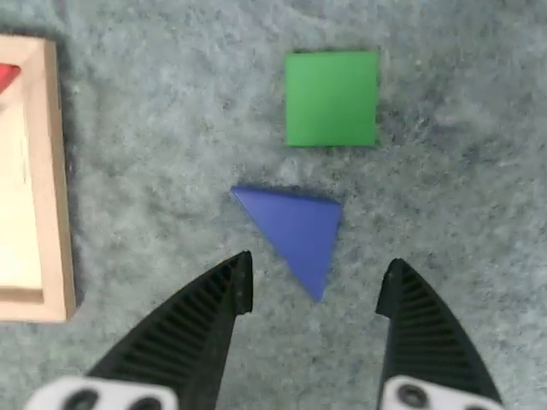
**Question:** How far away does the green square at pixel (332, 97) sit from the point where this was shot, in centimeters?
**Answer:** 15.5

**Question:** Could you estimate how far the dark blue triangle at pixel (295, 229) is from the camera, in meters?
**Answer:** 0.173

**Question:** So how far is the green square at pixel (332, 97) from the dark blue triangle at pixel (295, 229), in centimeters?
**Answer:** 5.8

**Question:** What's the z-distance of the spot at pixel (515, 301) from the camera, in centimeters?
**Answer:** 19.2

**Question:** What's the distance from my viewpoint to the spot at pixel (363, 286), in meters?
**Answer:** 0.190

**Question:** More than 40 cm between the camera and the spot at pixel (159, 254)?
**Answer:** Nope.

